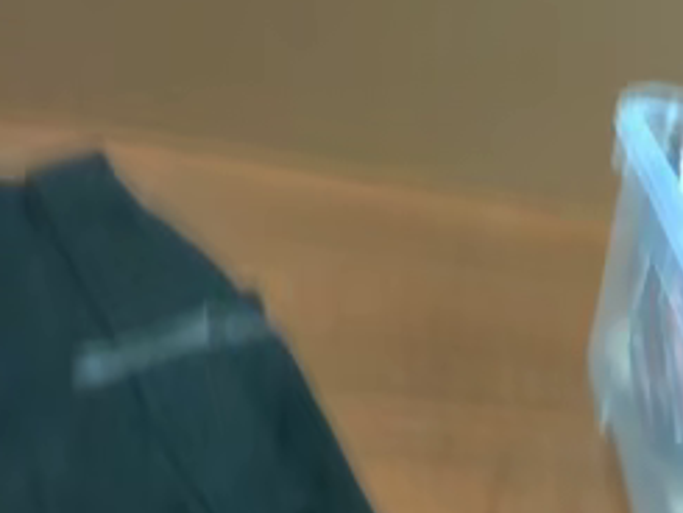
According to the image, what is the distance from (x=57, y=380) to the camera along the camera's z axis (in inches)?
13.06

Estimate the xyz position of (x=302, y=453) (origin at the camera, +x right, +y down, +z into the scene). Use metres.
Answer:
(-0.012, 0.065, 0.308)

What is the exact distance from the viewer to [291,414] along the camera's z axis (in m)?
0.32

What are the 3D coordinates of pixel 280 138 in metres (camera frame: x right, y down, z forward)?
(-0.035, -0.076, 0.616)

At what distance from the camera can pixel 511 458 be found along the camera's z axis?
386mm

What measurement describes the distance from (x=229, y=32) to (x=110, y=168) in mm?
185

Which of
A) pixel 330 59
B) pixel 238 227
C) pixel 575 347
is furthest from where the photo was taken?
pixel 330 59

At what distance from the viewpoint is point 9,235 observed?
0.40 meters

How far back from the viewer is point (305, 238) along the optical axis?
1.786ft

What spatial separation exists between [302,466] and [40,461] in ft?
0.26

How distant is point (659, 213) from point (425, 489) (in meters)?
0.14

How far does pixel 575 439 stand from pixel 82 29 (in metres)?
0.39

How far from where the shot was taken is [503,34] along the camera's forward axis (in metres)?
0.57

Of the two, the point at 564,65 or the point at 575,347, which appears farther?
the point at 564,65

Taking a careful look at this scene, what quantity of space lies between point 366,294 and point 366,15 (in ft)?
0.60

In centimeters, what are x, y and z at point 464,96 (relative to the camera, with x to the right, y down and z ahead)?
(8.0, -10.3, 59.0)

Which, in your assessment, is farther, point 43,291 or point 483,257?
point 483,257

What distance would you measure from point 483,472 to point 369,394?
0.07 metres

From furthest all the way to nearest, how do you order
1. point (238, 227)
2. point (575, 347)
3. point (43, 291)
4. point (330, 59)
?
1. point (330, 59)
2. point (238, 227)
3. point (575, 347)
4. point (43, 291)

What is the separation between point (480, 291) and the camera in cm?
51.2

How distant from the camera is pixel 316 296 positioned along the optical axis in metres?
0.49

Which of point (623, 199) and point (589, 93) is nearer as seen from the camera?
point (623, 199)

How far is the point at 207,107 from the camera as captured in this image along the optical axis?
61.2 centimetres
